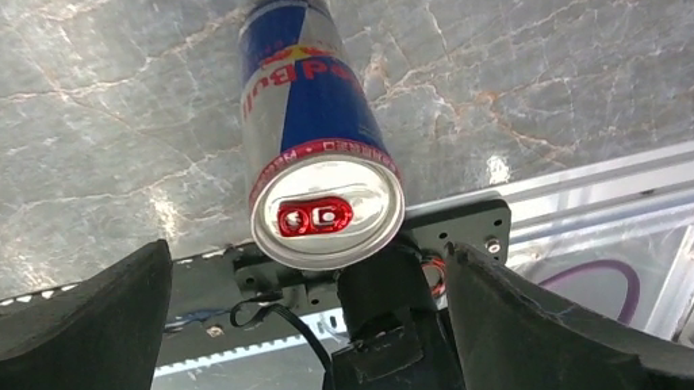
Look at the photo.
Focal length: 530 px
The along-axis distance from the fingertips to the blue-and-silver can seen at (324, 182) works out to 2.8 cm.
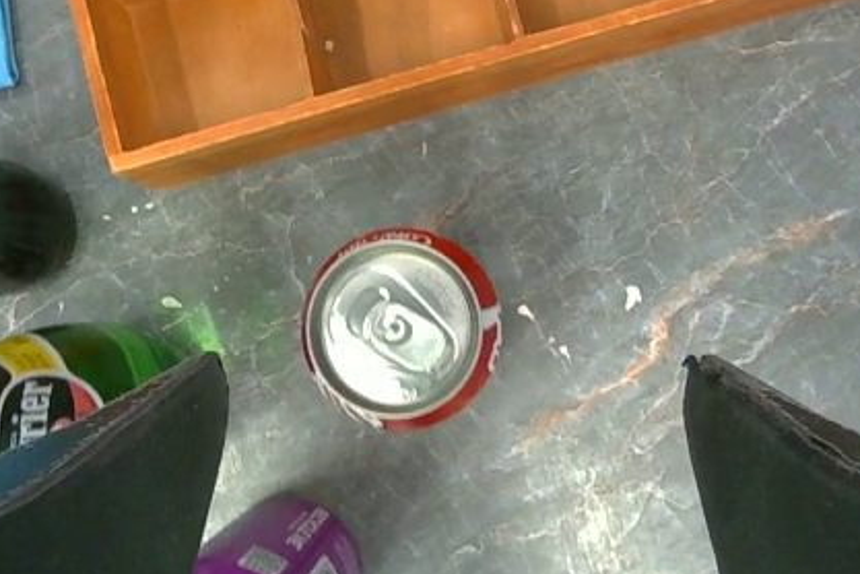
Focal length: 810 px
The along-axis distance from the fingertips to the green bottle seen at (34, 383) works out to 5.2 cm.
